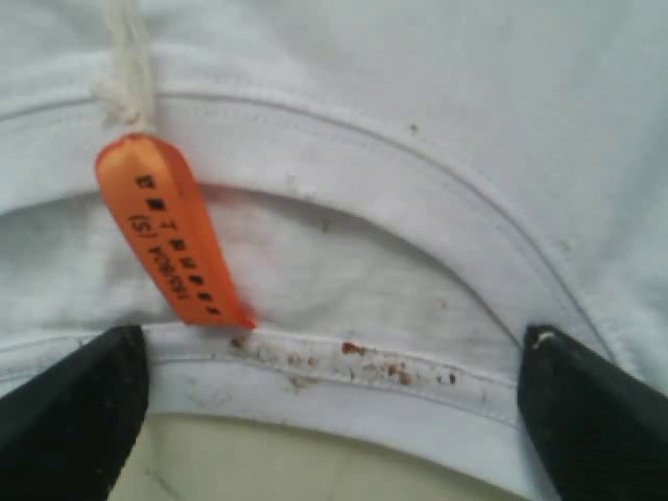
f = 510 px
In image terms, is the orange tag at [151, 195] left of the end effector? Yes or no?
yes
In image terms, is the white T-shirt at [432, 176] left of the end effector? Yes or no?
no
